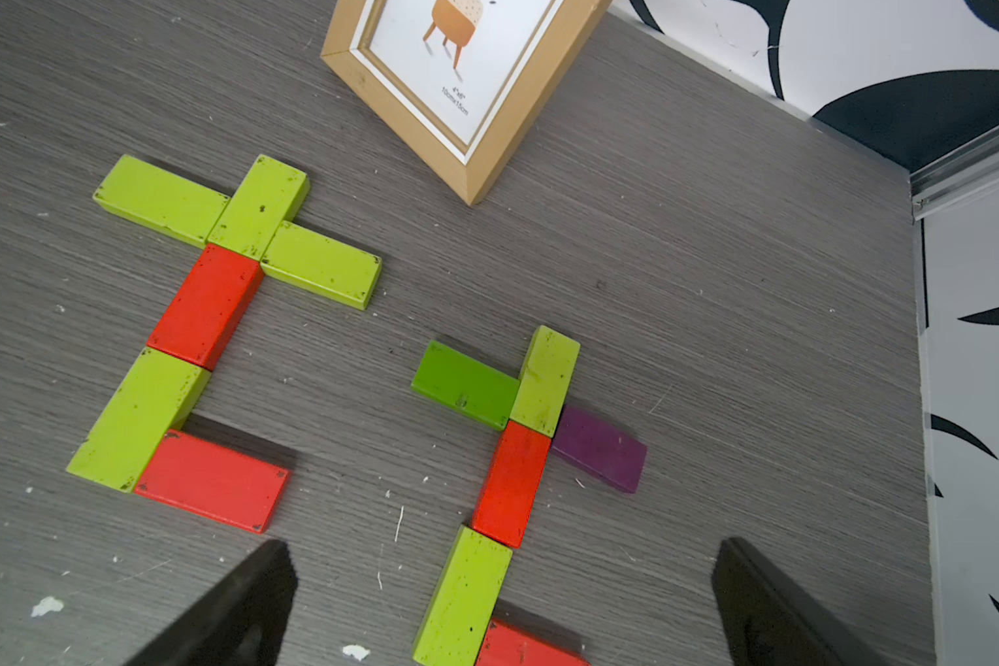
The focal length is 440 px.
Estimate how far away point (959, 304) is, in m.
0.41
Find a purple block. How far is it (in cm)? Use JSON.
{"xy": [600, 450], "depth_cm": 26.5}
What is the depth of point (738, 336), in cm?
33.2
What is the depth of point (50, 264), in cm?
23.9
